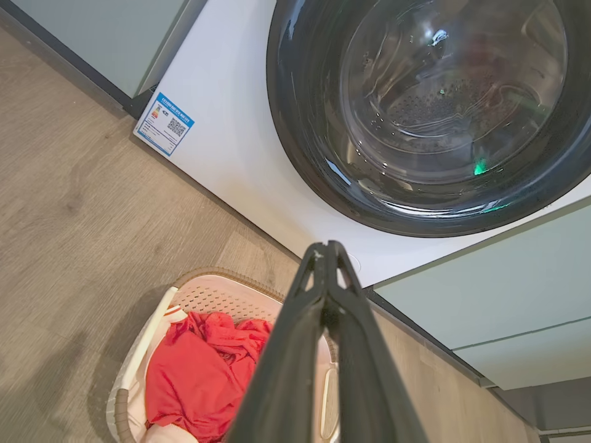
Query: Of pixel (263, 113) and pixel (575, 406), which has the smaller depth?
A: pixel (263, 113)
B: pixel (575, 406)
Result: A
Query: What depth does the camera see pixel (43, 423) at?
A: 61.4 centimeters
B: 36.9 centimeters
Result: B
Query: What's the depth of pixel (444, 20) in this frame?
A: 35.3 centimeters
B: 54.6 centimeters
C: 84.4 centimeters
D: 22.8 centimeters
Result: A
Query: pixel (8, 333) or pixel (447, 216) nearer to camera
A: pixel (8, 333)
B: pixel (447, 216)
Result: A
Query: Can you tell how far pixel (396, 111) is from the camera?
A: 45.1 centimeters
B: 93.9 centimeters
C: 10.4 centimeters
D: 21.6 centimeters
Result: A
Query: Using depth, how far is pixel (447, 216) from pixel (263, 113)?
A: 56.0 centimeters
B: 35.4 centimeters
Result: B
